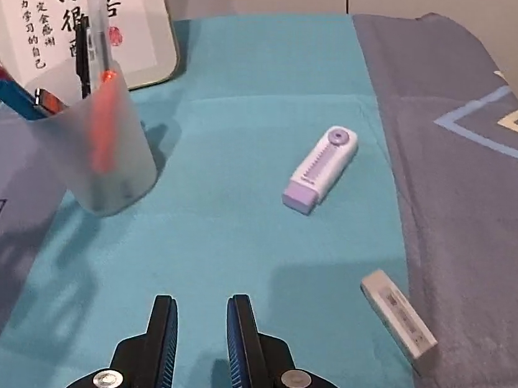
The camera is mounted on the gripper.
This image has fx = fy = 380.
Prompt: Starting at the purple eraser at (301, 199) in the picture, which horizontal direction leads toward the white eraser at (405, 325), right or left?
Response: Right.

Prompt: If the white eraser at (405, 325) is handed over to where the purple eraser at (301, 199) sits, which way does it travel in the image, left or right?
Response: Left.

